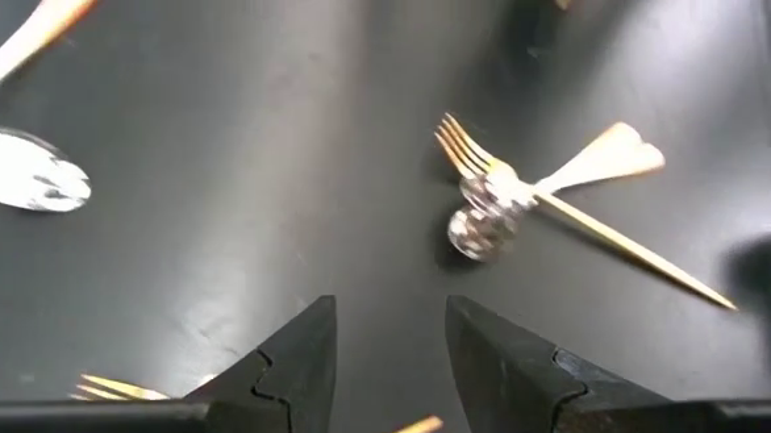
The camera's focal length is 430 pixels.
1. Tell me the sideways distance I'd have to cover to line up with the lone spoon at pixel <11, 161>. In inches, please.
8.0 in to the left
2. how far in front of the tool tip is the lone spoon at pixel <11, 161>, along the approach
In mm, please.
142 mm
